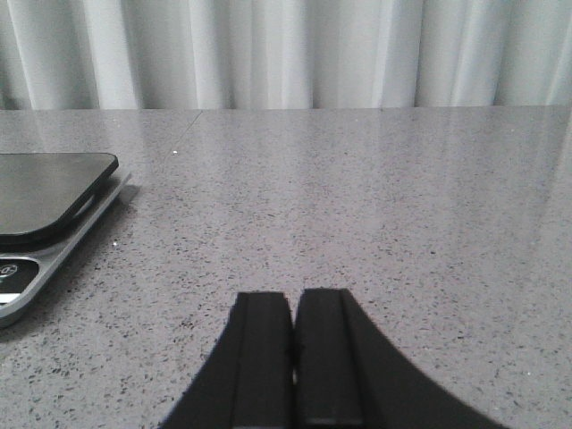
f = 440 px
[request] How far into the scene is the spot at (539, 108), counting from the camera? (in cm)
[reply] That's 64.9 cm.
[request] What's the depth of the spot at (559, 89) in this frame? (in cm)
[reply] Approximately 66.6 cm.
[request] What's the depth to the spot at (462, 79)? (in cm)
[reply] Maybe 66.2 cm.
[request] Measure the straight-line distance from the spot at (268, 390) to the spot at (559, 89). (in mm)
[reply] Roughly 753 mm in a straight line.
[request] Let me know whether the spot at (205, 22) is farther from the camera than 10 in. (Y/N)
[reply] Y
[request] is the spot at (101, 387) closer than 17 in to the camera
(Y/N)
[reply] Y
